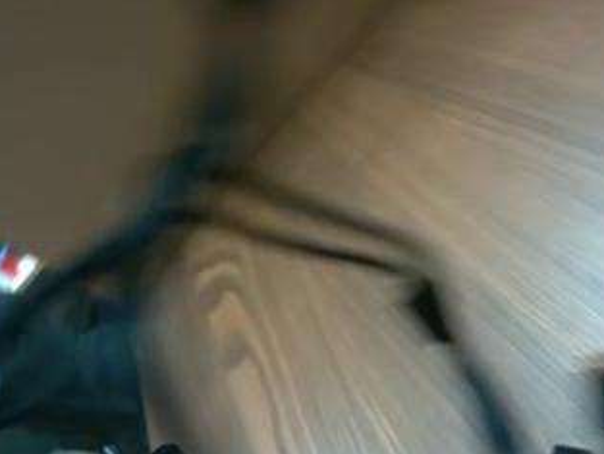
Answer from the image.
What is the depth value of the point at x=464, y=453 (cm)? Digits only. 43.3
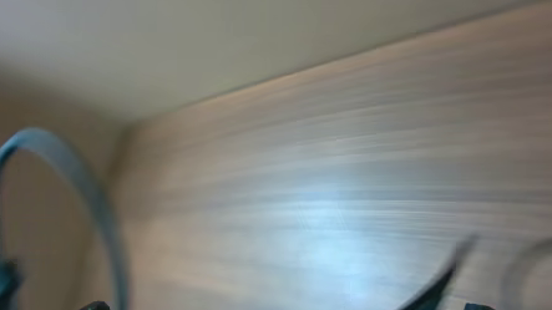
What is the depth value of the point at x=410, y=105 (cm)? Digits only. 51.6
